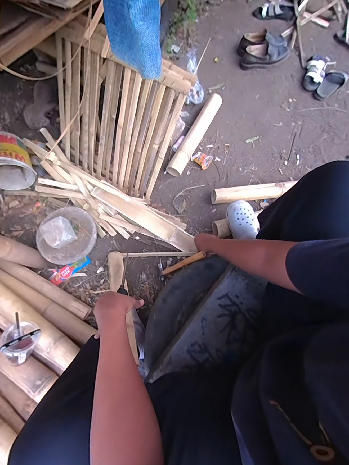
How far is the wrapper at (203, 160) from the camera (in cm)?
98.7
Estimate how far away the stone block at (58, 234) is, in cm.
81.5
